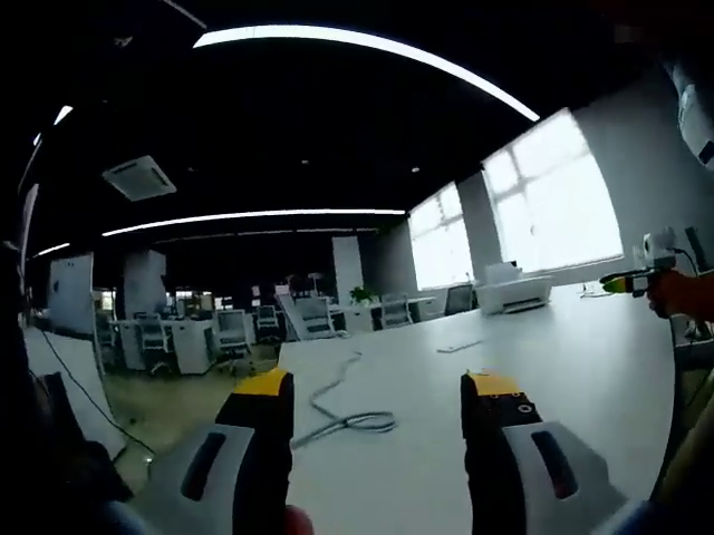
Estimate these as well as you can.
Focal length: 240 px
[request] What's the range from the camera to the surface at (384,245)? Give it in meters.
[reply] 6.156 meters
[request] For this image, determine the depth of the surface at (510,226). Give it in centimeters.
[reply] 276.2 centimeters
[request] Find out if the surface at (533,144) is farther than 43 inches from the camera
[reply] yes
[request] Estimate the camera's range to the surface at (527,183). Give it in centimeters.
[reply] 240.5 centimeters
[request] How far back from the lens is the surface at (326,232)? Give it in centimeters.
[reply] 583.4 centimeters
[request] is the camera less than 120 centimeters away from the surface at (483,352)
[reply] yes
